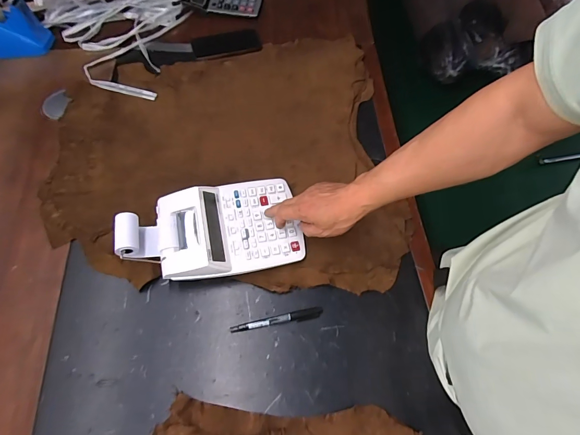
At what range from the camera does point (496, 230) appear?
0.41m

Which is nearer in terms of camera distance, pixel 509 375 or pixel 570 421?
pixel 570 421

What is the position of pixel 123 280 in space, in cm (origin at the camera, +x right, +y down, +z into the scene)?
(-26.9, 10.1, 57.2)

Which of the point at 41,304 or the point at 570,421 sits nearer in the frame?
the point at 570,421

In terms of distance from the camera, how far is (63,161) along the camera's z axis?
686 mm

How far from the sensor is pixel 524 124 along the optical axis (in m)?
0.34

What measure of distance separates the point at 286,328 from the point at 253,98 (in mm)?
481

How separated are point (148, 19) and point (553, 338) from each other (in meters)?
1.02

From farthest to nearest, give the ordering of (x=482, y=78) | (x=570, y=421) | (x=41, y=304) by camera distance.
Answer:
(x=482, y=78) > (x=41, y=304) > (x=570, y=421)

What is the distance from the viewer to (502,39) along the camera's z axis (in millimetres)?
1678

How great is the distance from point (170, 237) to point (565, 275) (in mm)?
489

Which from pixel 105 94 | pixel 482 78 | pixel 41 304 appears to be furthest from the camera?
pixel 482 78

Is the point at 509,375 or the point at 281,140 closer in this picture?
the point at 509,375

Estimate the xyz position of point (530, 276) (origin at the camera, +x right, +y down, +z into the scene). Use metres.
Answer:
(0.173, 0.042, 0.255)

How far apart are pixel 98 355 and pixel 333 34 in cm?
84.0

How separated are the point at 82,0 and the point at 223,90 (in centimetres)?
51.3

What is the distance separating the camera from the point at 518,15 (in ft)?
5.49

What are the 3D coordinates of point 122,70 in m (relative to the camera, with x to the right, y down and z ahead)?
(-0.378, -0.332, 0.800)

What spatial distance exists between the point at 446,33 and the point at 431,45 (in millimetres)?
91

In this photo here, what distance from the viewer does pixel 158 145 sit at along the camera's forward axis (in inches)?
27.59

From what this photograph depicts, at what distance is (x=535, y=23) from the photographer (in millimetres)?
1663

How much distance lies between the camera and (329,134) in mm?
715

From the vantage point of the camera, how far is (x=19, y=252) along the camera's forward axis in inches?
23.39
